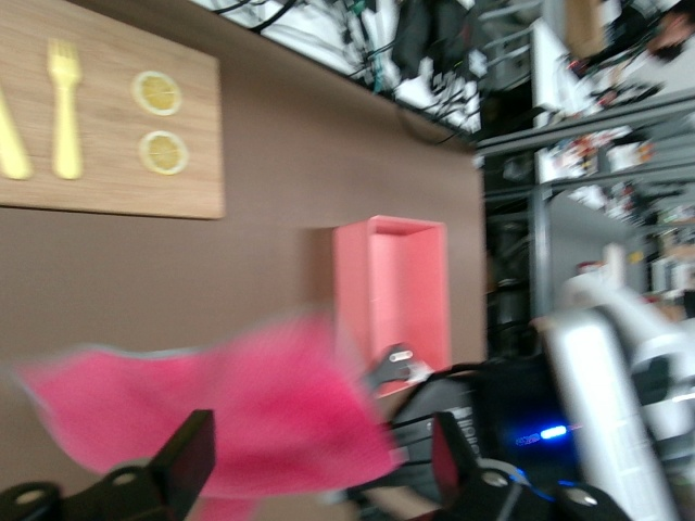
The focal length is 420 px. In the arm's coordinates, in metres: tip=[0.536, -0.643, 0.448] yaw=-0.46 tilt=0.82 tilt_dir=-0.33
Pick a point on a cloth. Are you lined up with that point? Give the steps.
Cloth: pixel (300, 429)
Spot straight below the gripper: (263, 402)
Gap right in the picture ≈ 0.009 m
Gap up in the picture ≈ -0.011 m
Picture right, in the arm's axes = (cos(yaw), sin(yaw)) = (cos(-0.46), sin(-0.46)) = (0.896, -0.444)
Picture up, in the arm's axes = (-sin(yaw), cos(yaw)) = (0.444, 0.896)
Move = gap right · picture right + gap up · picture up = 0.009 · (0.896, -0.444) + (-0.011) · (0.444, 0.896) = (0.003, -0.014) m
Target = tip + move = (0.536, -0.643) + (0.003, -0.014) = (0.539, -0.657) m
Length of the move = √(0.003² + (-0.014)²) = 0.014 m
Lined up (within 0.02 m)? 0.014 < 0.02, so yes
